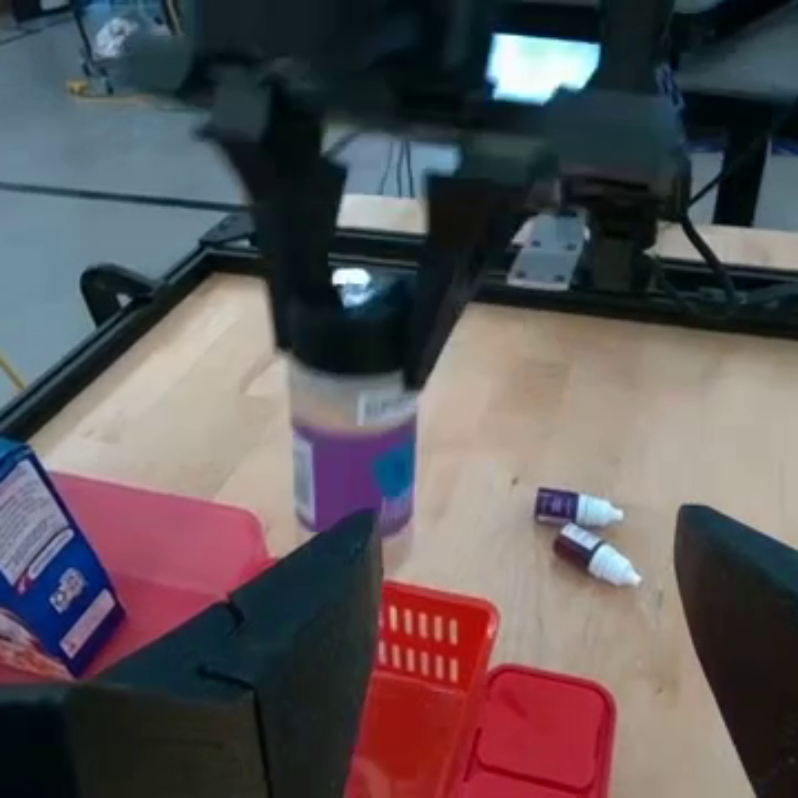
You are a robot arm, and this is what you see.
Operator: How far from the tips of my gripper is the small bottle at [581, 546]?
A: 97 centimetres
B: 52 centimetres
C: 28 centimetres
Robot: C
